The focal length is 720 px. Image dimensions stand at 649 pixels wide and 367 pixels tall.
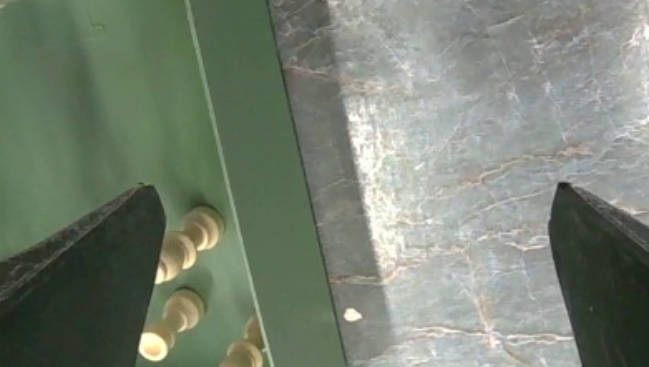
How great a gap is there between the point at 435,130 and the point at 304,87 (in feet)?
0.17

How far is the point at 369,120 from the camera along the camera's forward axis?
0.26m

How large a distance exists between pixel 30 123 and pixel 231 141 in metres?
0.13

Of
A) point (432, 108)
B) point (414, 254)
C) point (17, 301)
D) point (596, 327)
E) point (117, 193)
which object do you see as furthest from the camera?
point (117, 193)

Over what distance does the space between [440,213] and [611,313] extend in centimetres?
15.2

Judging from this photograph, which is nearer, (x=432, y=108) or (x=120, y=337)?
(x=120, y=337)

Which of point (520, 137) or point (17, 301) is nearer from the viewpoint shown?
point (17, 301)

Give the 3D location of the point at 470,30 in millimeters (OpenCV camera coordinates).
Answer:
(50, -52, 238)

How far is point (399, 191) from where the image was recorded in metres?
0.27

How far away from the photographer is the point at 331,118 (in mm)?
267

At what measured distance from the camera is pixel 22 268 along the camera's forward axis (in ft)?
0.34

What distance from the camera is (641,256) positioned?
103 millimetres

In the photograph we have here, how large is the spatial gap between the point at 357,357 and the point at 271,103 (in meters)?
0.12

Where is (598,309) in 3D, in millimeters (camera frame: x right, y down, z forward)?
(47, 21, 122)

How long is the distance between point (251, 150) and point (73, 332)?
132mm

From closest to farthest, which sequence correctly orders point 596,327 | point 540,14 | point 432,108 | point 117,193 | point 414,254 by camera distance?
1. point 596,327
2. point 540,14
3. point 432,108
4. point 414,254
5. point 117,193

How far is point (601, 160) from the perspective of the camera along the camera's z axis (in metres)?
0.24

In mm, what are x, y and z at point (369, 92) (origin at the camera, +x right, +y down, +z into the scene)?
(17, -33, 258)

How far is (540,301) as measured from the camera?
26.8 cm

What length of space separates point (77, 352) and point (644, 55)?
0.19 m

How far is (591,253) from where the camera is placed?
0.12m

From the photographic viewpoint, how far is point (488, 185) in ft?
0.84
